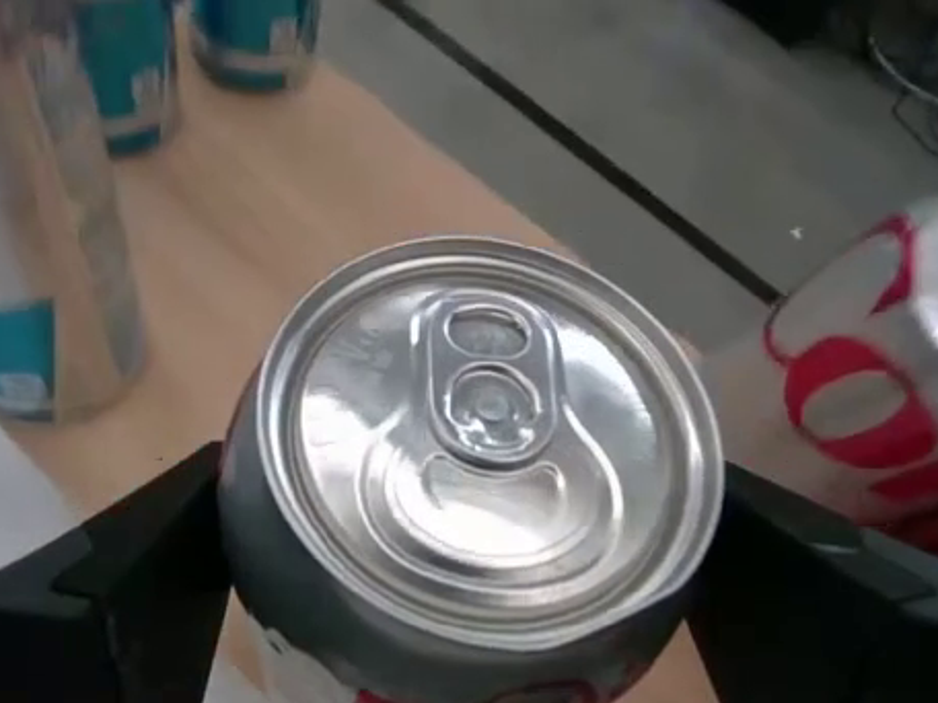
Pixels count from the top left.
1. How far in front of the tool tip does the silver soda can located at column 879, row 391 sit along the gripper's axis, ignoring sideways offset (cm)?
Around 3.8 centimeters forward.
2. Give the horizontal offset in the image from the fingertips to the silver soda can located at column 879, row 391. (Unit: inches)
Roughly 3.8 inches right.
